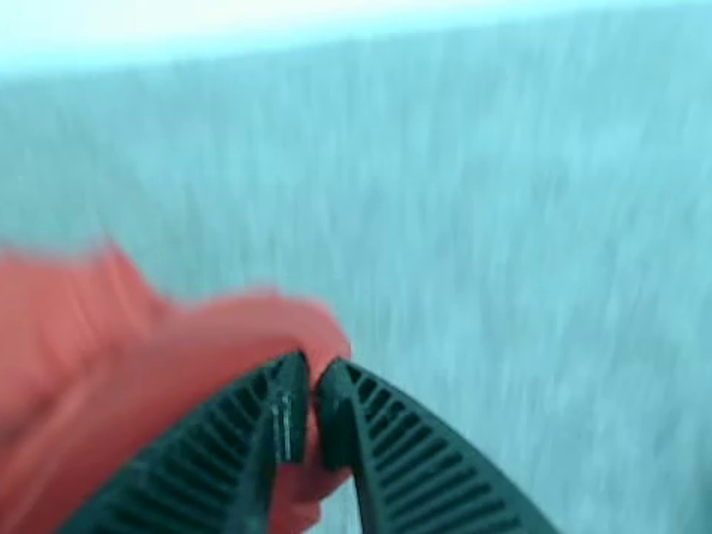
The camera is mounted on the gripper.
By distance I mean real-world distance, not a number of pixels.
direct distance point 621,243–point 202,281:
20.1 centimeters.
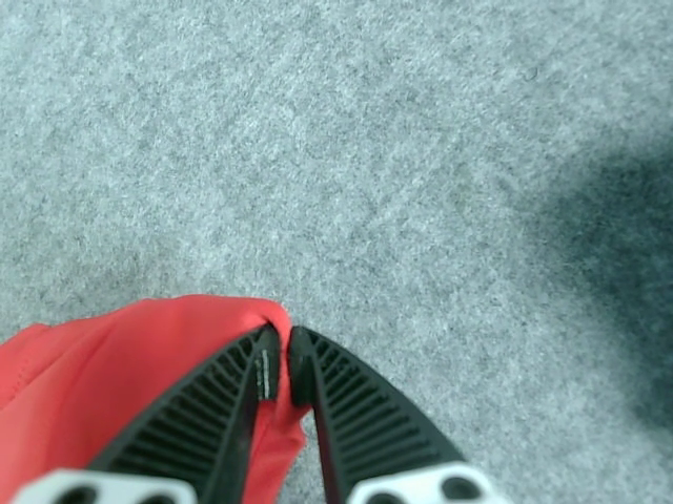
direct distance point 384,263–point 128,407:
9.5 centimeters.
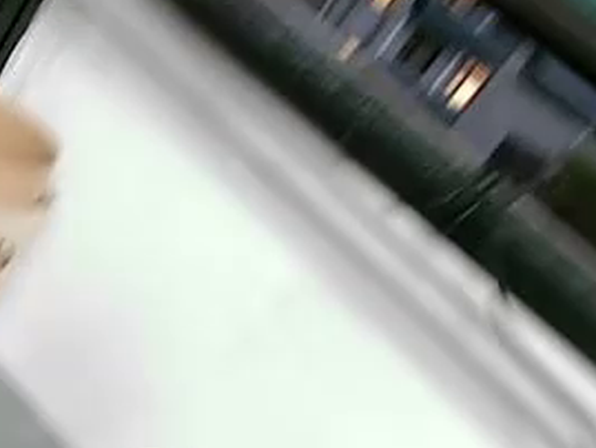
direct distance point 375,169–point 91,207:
17.8 centimeters.
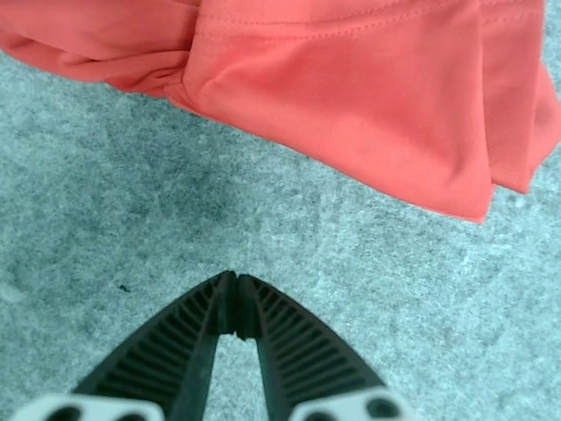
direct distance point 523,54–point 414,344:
13.1 centimeters.
